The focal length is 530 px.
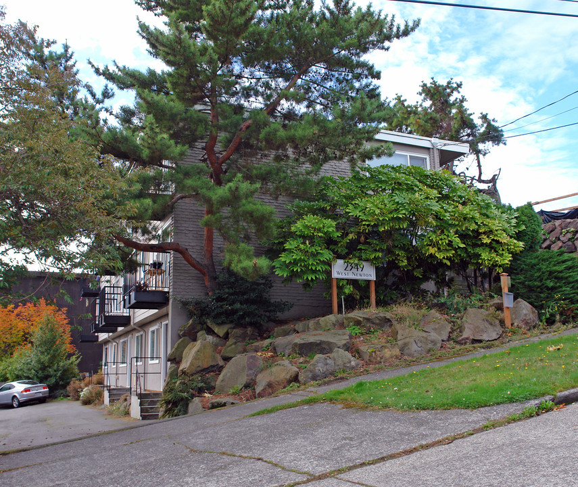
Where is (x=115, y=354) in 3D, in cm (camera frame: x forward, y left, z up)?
(2612, 859, -546)

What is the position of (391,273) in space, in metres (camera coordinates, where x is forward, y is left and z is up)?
(17.12, -3.33, -0.97)

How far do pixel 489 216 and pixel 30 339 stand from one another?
27.4 m

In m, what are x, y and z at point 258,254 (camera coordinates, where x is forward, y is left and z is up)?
(17.33, 1.00, -0.37)

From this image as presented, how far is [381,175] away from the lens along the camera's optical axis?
1596cm

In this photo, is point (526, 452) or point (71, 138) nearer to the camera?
point (526, 452)

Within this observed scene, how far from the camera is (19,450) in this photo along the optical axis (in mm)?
8367

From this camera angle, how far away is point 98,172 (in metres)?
8.59

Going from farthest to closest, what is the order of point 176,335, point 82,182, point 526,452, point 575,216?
point 575,216, point 176,335, point 82,182, point 526,452

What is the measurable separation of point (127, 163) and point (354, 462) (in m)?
11.2

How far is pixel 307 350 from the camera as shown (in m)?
12.3

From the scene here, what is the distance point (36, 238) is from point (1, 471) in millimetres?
3216

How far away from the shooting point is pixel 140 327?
20484 mm

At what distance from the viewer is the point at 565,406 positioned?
20.1 feet

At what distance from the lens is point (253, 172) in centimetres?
1477

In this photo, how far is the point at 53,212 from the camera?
8.04m

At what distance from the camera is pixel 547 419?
5.70 metres

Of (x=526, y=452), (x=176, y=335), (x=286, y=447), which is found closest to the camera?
(x=526, y=452)

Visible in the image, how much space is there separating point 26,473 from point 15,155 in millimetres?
4297

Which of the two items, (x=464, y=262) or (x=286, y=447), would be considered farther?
(x=464, y=262)

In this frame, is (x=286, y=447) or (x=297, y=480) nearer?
(x=297, y=480)

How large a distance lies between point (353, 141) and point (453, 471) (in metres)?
11.7

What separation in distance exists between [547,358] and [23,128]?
897 centimetres
